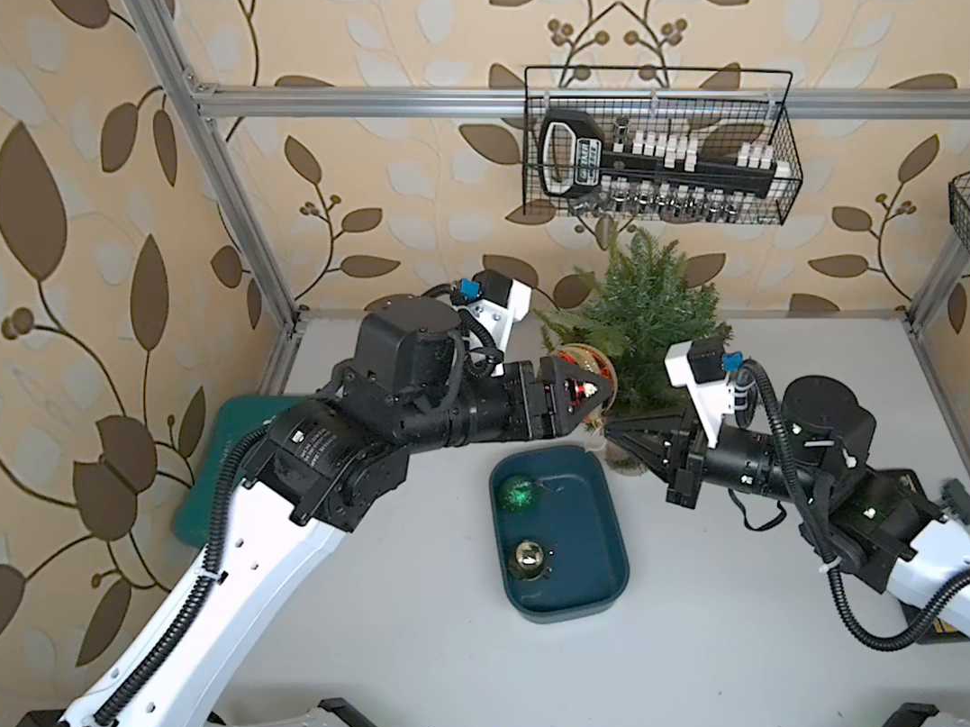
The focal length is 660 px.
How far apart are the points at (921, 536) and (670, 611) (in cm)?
42.8
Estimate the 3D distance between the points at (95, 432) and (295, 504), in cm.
53.3
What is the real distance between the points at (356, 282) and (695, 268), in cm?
61.6
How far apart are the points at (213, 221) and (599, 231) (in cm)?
62.7
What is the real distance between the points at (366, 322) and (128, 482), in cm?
59.6
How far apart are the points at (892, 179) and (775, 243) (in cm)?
20.0
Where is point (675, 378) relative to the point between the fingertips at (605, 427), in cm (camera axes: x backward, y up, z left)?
7.2, 4.7, -5.6
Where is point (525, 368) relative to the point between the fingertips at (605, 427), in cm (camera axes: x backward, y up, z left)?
12.1, 5.6, 7.2
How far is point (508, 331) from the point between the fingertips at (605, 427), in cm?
15.4
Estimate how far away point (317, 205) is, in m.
1.093
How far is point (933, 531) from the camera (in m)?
0.520
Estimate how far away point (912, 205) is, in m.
1.093
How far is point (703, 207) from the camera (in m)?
0.901
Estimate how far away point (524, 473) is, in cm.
99.5
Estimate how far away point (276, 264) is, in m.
1.198
